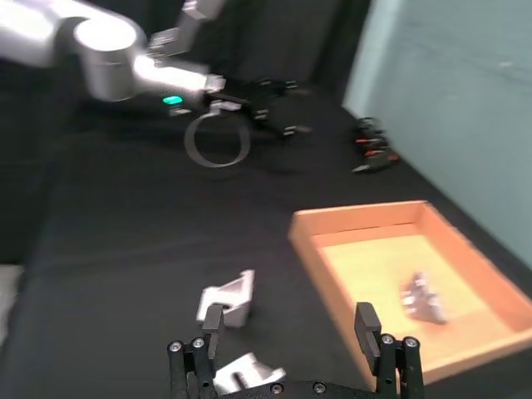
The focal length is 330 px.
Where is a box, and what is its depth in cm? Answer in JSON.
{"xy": [361, 253], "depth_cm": 40.6}
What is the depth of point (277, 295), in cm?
33.4
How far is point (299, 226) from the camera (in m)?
0.378
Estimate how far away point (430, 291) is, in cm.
32.9
